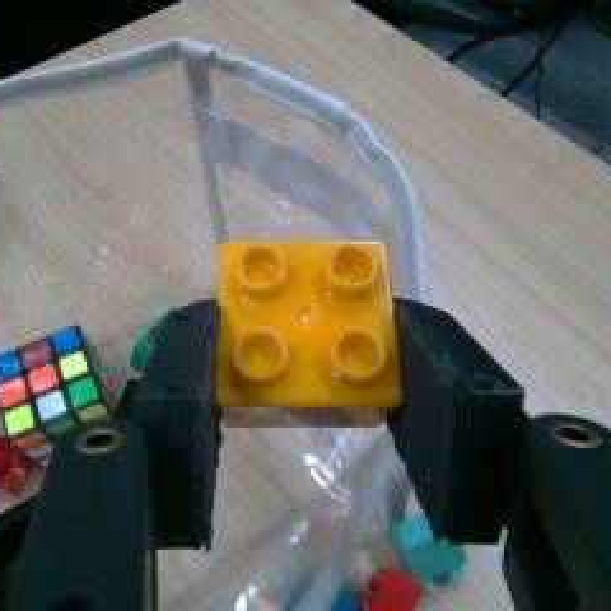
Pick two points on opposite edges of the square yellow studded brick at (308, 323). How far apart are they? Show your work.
Real size ≈ 3.4 cm
Opposite edges: (308, 243), (308, 423)
Apparent size = 423 − 243 = 180 px
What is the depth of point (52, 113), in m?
0.531
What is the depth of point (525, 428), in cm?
7.2
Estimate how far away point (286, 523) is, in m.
0.319
